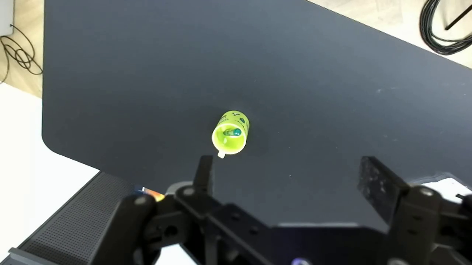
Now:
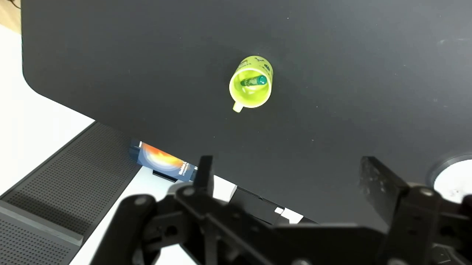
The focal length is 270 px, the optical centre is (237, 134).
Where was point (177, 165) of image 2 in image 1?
hidden
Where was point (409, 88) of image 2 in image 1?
[361, 127]
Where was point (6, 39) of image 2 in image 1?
[22, 101]
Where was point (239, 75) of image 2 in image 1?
[221, 127]
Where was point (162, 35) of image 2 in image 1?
[156, 100]
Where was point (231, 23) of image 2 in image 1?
[210, 87]
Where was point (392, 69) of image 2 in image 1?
[344, 113]
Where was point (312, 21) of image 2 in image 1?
[274, 82]
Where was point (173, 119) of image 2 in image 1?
[169, 166]
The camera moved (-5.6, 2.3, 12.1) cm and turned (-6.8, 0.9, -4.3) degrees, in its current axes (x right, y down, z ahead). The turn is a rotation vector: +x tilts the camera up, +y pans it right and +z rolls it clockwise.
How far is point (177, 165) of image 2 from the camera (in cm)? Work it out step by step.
Same point in image 1: hidden, so can't triangulate
Depth ~ 112.9 cm
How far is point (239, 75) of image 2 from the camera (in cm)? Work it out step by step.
Same point in image 1: (221, 127)
Lens distortion: small
Corrected for the turn = (221, 127) rotated by (6.8, -0.9, 4.3) degrees = (218, 93)
Parallax in x = 218 - 239 = -21 px
Pixels from centre = 218 - 237 = -19 px
Depth = (focal length * move right - pixels from centre * move ahead) / parallax = (270 * (-5.6) - (-19) * 12.1) / (-21) = (-1512 - (-229.9)) / (-21) = -1282.1 / (-21) = 61.1 cm
